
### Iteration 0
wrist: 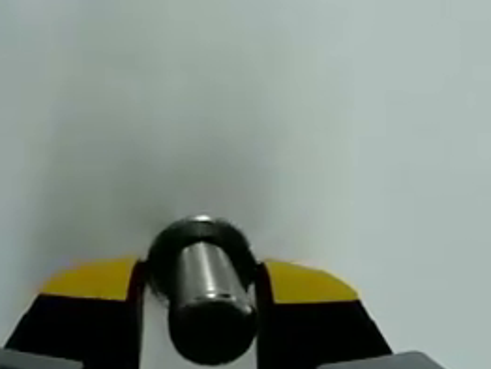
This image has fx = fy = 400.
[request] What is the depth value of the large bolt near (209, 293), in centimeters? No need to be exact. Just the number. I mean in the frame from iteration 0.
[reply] 8

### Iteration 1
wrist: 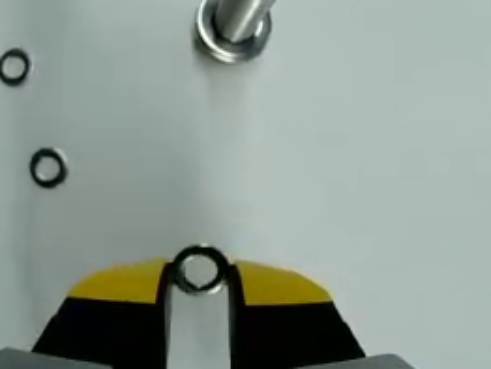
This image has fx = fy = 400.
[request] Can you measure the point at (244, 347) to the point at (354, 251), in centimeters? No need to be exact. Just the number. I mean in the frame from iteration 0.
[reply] 8
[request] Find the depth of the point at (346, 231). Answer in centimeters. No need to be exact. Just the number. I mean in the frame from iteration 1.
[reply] 20
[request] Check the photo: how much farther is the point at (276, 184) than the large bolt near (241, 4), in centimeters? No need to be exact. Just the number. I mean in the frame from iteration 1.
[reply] 6
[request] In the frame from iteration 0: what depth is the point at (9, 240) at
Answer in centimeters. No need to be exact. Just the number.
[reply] 13
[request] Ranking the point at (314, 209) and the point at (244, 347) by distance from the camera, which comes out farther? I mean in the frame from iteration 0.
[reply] point at (314, 209)
